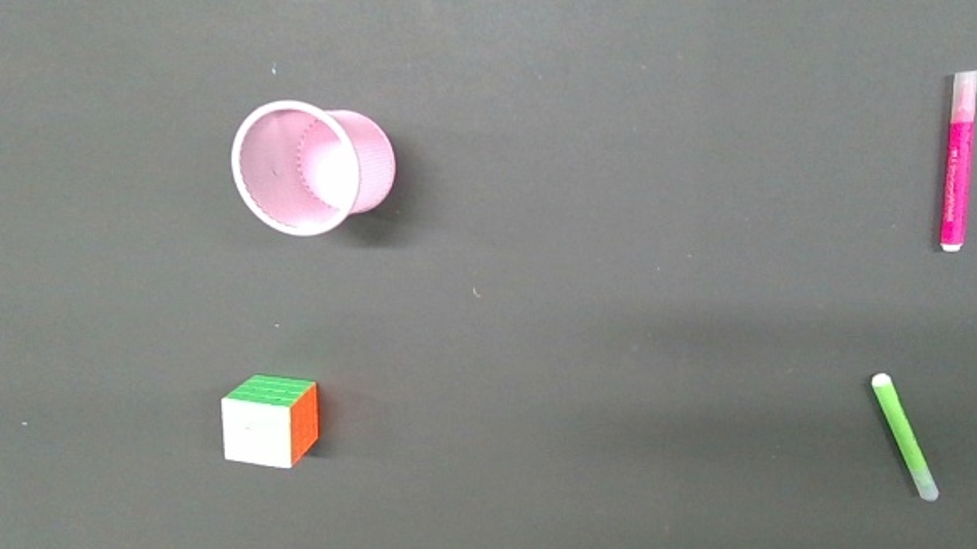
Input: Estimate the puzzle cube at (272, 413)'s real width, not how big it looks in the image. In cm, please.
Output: 7.8
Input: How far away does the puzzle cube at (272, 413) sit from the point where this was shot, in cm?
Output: 55.7
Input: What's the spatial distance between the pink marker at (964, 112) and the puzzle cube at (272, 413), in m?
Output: 0.596
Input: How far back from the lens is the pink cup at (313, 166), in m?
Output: 0.541
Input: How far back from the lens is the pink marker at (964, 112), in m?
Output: 0.484
